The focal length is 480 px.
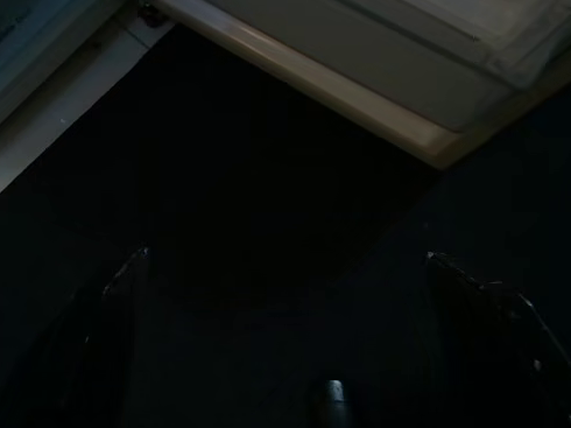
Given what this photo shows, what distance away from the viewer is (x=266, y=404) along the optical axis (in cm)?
63.2

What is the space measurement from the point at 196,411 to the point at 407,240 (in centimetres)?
36.5

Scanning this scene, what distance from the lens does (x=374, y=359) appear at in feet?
2.100

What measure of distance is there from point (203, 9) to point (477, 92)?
456 mm

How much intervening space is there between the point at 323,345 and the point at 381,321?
84 mm

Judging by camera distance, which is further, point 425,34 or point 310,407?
point 310,407

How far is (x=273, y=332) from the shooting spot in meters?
0.649

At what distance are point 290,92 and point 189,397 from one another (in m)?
0.454

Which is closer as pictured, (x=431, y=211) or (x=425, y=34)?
(x=425, y=34)

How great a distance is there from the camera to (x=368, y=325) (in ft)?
2.129

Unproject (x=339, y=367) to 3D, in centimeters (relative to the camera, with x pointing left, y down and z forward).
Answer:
(-7.0, 20.2, 63.9)

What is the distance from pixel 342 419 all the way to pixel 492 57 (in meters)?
0.465

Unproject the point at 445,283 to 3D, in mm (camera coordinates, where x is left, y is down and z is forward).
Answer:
(-33, 14, 100)

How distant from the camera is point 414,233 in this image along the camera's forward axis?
671mm

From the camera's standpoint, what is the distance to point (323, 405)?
0.623 metres

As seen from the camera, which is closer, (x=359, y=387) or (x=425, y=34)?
(x=425, y=34)

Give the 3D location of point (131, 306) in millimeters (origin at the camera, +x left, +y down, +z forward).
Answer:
(31, 19, 95)

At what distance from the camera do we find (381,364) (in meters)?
0.639

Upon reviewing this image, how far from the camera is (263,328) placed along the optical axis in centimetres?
65.0

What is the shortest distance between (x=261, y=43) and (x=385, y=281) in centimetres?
37.4

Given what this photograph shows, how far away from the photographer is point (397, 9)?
14.90 inches
